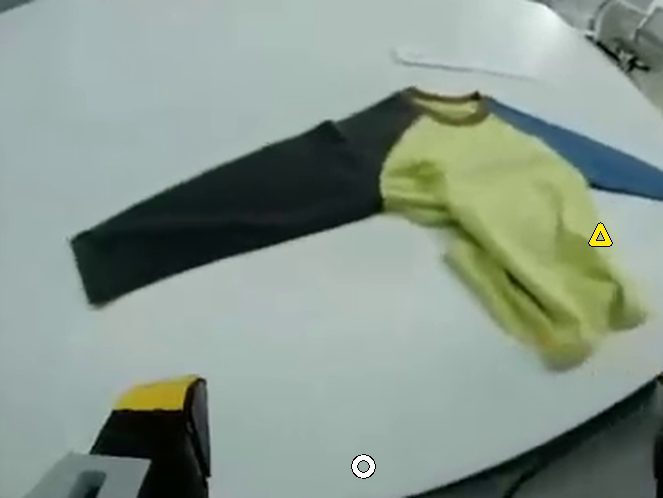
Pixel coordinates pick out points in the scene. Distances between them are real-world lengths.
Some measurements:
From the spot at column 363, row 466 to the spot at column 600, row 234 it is 357 millimeters.
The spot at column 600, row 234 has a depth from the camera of 359 millimeters.
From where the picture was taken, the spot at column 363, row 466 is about 248 millimeters away.
